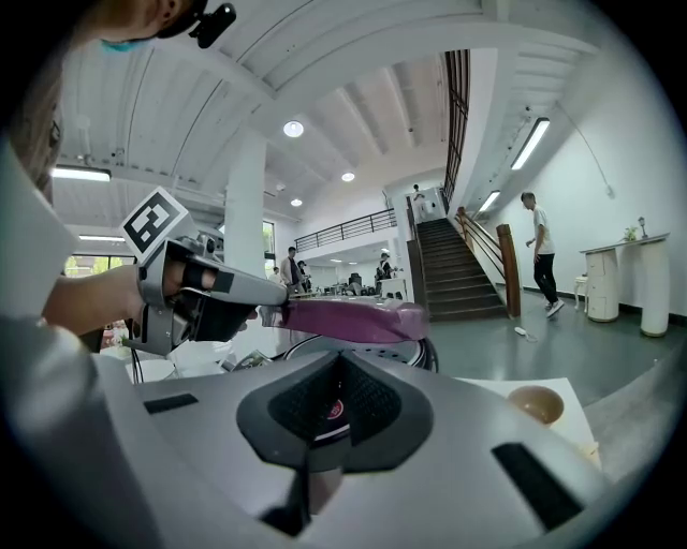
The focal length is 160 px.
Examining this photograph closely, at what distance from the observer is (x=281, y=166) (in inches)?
220.39

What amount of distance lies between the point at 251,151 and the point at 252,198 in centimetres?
50.2

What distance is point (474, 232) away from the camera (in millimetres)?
2881

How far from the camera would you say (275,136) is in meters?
4.204

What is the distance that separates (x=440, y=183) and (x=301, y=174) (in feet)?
20.232

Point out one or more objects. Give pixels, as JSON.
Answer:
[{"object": "lid", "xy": [355, 320]}]

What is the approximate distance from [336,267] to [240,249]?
731.5cm

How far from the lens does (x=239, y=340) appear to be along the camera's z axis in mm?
1025

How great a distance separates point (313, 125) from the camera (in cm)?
427.3

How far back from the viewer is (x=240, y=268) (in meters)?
1.075

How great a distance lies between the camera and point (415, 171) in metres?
5.839

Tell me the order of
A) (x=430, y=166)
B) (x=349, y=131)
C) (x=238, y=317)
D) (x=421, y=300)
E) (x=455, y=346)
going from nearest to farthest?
(x=238, y=317) → (x=455, y=346) → (x=421, y=300) → (x=349, y=131) → (x=430, y=166)

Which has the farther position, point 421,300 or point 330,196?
point 330,196

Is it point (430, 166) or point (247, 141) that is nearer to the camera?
point (247, 141)

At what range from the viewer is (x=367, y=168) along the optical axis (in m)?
6.819

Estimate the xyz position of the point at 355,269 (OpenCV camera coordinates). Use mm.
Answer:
(599, -124, 8012)

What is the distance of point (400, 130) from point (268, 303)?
25.302ft

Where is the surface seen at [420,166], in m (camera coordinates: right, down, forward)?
(3.201, -4.425, 5.723)
